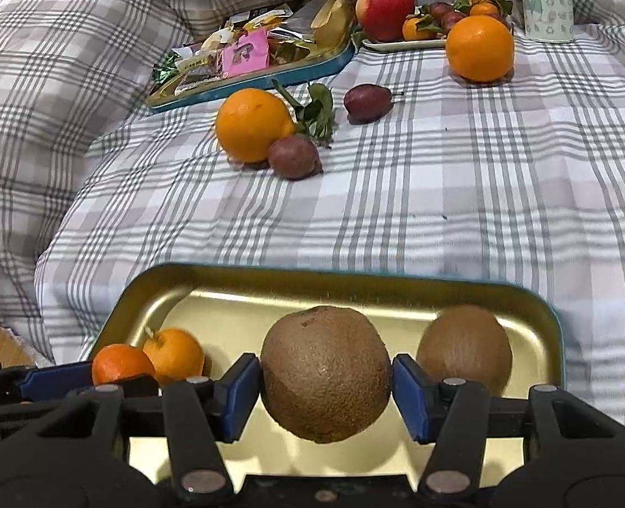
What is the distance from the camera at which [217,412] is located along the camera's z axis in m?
0.093

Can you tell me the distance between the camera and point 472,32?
331mm

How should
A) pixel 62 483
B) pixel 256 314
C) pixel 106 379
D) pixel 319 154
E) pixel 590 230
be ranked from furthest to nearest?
pixel 319 154
pixel 256 314
pixel 590 230
pixel 106 379
pixel 62 483

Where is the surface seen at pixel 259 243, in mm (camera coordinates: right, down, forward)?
(-40, -8, 311)

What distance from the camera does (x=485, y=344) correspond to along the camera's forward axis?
19.0cm

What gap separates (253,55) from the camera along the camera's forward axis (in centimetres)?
48.8

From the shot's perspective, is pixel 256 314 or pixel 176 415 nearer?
pixel 176 415

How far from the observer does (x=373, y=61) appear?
456mm

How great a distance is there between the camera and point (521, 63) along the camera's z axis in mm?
371

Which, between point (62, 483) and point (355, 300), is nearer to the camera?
point (62, 483)

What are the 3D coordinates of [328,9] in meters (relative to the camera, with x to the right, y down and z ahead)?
(0.018, -0.316, 0.472)

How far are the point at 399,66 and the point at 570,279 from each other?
321mm

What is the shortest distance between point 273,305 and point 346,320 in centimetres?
16.4

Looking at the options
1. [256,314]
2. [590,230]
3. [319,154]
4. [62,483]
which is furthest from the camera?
[319,154]

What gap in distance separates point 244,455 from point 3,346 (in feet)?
5.390

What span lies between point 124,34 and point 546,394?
2.295ft

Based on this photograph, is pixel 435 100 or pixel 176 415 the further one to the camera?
pixel 435 100

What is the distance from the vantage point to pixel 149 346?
0.257 m

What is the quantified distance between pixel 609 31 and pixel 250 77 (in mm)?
434

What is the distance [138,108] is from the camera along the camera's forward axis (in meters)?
0.570

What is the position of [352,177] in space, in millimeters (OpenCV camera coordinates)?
(33, -62, 333)

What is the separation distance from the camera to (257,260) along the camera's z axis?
30.0cm

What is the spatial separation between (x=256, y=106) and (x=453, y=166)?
173 millimetres
